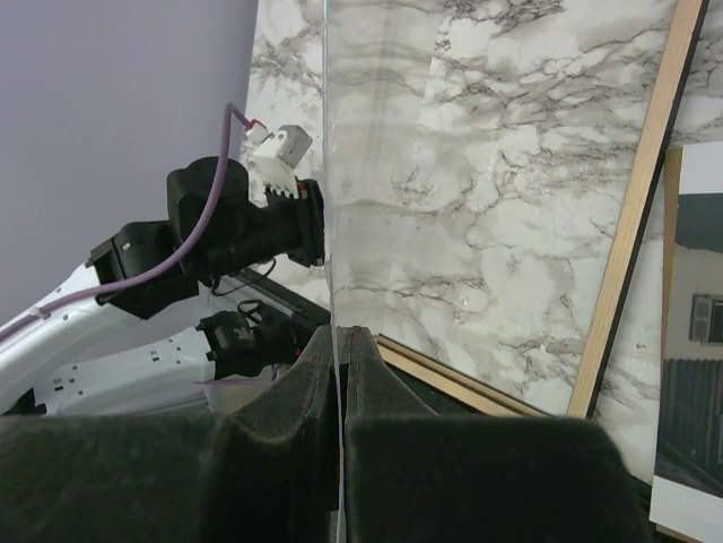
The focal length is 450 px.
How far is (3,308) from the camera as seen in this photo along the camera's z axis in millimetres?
670

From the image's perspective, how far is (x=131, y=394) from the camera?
1.733 feet

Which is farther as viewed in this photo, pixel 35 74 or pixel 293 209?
pixel 35 74

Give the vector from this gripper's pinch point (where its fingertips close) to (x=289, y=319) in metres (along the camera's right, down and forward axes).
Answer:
(-0.110, 0.051, 0.538)

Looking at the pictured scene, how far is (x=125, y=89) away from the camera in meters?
0.70

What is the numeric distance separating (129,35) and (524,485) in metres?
0.85

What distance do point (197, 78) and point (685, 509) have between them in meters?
0.86

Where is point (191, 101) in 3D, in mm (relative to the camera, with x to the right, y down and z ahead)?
(-303, -302, 772)

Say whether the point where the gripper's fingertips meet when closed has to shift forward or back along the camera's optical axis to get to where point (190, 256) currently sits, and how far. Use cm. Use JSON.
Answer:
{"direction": "forward", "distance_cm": 25.2}

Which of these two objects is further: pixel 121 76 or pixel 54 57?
pixel 121 76

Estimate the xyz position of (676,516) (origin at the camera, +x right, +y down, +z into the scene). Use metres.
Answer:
(0.244, 0.190, 0.344)

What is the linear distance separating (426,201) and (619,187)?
20.2 cm

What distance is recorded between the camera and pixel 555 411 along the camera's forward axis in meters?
0.41

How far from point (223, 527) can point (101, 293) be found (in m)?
0.43

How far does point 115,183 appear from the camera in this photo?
72.8 centimetres

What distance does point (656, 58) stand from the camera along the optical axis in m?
0.35

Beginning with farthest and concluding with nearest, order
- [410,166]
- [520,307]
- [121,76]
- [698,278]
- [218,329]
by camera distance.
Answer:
[121,76], [218,329], [410,166], [520,307], [698,278]

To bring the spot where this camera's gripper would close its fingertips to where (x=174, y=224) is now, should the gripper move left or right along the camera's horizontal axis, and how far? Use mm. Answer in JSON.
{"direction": "left", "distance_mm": 162}

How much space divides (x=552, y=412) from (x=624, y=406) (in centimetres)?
6.3

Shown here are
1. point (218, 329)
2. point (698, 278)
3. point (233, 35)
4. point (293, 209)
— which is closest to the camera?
point (698, 278)

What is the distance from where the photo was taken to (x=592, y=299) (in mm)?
386

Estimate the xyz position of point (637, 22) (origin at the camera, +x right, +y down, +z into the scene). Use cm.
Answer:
(22.1, -20.3, 35.4)

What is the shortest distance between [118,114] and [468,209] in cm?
58.6

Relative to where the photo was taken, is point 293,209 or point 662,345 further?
point 293,209

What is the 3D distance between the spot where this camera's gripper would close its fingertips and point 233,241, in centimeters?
30.8

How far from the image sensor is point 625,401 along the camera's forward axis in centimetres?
37.0

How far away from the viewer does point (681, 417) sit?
33.9 cm
